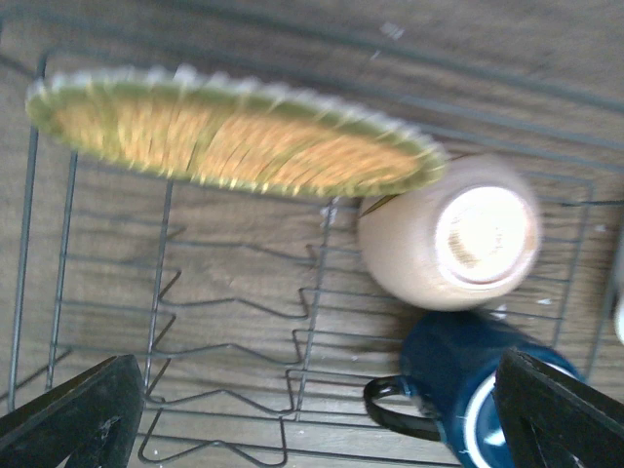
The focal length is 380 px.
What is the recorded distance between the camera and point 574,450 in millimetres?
67

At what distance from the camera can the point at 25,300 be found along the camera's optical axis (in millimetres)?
270

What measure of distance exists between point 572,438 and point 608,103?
13.06 inches

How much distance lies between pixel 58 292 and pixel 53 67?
15.5 cm

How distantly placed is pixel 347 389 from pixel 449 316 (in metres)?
0.103

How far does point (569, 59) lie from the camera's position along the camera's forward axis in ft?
0.963

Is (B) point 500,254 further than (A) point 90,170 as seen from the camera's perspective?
No

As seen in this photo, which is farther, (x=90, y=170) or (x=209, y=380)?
(x=209, y=380)

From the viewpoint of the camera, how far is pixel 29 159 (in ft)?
0.854

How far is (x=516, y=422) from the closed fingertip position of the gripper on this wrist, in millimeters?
46

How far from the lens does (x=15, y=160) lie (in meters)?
0.259

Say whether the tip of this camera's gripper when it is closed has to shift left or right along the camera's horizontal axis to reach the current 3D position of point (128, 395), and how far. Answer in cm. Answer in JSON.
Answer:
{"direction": "left", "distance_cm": 4.4}

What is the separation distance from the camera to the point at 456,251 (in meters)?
0.211

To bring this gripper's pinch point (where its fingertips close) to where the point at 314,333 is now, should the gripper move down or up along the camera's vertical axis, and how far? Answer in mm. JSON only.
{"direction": "down", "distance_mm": 40}

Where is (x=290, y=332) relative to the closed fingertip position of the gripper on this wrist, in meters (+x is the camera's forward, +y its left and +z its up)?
(0.198, 0.021, -0.039)

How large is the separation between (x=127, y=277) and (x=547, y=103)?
34.5cm

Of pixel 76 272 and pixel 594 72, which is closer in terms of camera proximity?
pixel 76 272

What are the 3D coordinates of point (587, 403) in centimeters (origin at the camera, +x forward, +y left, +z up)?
(6.4, -4.6, -2.8)

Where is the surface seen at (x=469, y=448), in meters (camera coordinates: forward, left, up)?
(0.196, -0.079, -0.109)

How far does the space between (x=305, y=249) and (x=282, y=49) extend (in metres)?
0.144

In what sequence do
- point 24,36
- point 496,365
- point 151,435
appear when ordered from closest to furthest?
1. point 496,365
2. point 24,36
3. point 151,435

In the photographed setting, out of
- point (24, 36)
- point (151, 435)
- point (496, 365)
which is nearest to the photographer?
point (496, 365)

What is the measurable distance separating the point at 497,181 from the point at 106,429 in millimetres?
206

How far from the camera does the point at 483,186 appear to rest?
0.207 m

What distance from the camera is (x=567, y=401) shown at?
6.7 centimetres

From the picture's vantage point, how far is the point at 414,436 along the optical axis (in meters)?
0.221

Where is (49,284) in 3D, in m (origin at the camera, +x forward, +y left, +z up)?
(0.270, 0.191, -0.034)
